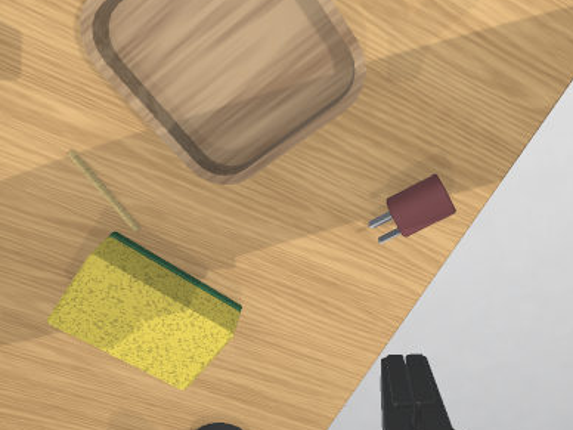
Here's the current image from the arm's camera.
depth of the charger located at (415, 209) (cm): 23.0
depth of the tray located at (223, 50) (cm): 22.6
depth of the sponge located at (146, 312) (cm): 27.4
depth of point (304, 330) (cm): 30.9
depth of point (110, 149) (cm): 26.2
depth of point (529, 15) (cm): 20.2
